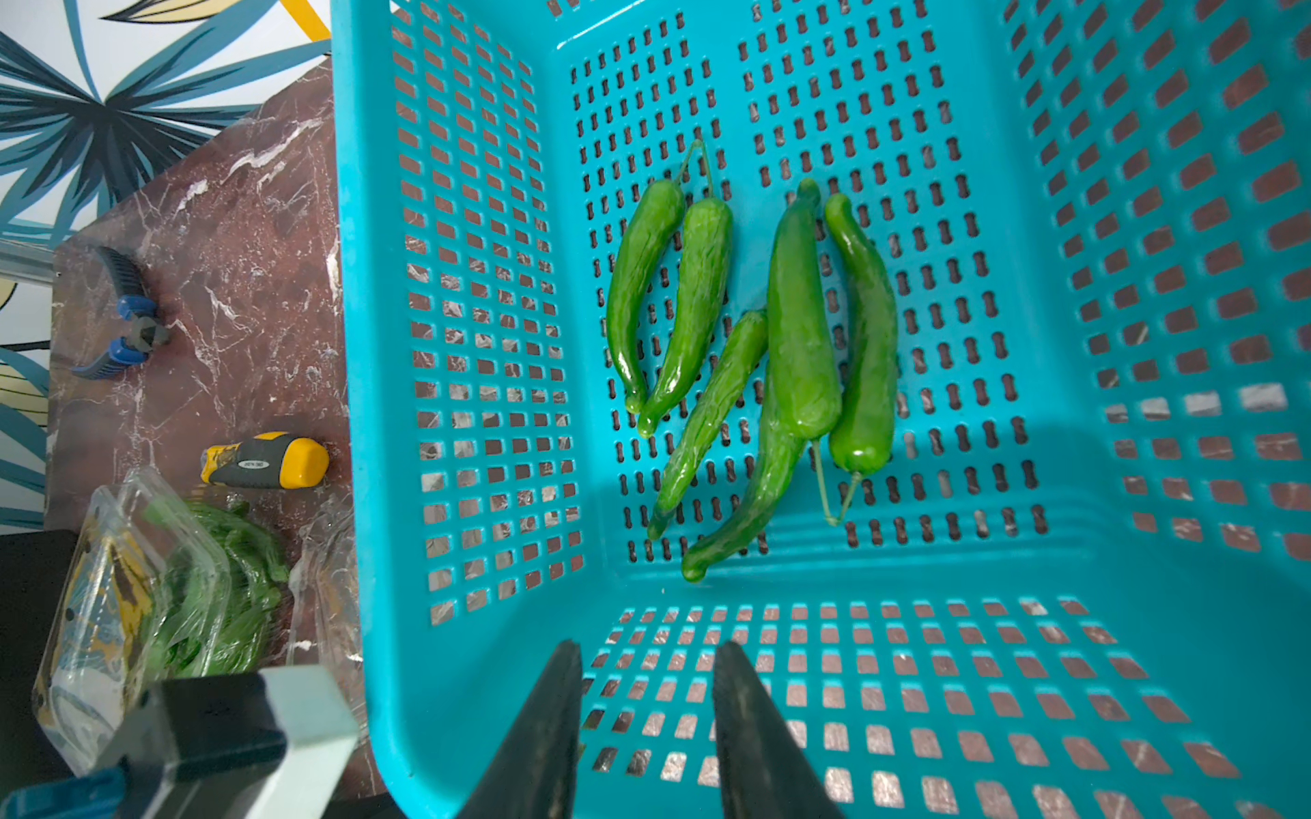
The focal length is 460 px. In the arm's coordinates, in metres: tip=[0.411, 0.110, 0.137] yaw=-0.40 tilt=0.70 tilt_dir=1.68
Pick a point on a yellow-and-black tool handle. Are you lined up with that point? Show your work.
Yellow-and-black tool handle: pixel (264, 461)
Spot straight below the gripper: (746, 562)
Error right in the image ~ -0.321 m
Error up in the image ~ 0.039 m
Image right, in the arm's axes = (cos(yaw), sin(yaw)) = (cos(-0.40), sin(-0.40)) = (0.921, -0.389)
Image up, in the arm's axes = (-sin(yaw), cos(yaw)) = (0.389, 0.921)
Move = error right * image right + error up * image up = -0.321 * (0.921, -0.389) + 0.039 * (0.389, 0.921) = (-0.280, 0.161) m
Target = tip + move = (0.411, 0.110) + (-0.280, 0.161) = (0.131, 0.271) m
Length of the move = sqrt((-0.280)**2 + 0.161**2) = 0.323 m
Lined up (within 0.02 m)? 0.323 >= 0.02, so no
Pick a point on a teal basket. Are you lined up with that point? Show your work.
Teal basket: pixel (462, 710)
Spot straight below the gripper: (746, 562)
Error right in the image ~ -0.082 m
Error up in the image ~ -0.039 m
Image right, in the arm's axes = (cos(yaw), sin(yaw)) = (cos(-0.40), sin(-0.40)) = (0.921, -0.389)
Image up, in the arm's axes = (-sin(yaw), cos(yaw)) = (0.389, 0.921)
Move = error right * image right + error up * image up = -0.082 * (0.921, -0.389) + (-0.039) * (0.389, 0.921) = (-0.091, -0.004) m
Target = tip + move = (0.411, 0.110) + (-0.091, -0.004) = (0.320, 0.106) m
Length of the move = sqrt((-0.091)**2 + (-0.004)**2) = 0.091 m
Lined up (within 0.02 m)? 0.091 >= 0.02, so no
